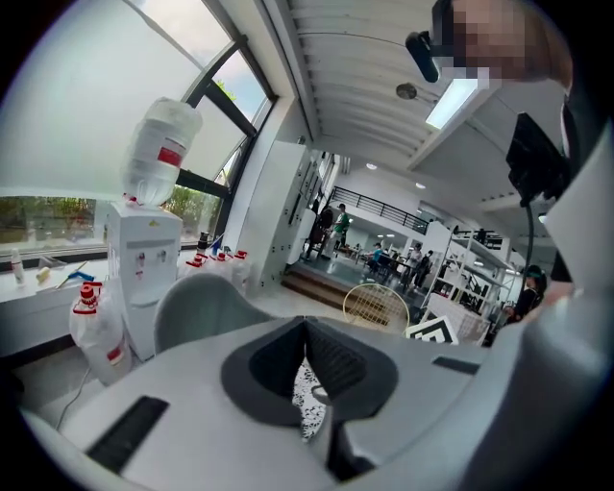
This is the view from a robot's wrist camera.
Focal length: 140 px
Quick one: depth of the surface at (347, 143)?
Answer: 239.1cm
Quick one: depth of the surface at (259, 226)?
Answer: 154.9cm
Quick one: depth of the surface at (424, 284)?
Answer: 479.1cm
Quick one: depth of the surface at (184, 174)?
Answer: 94.6cm
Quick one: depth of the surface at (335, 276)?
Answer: 290.5cm
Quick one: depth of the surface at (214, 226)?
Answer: 163.7cm
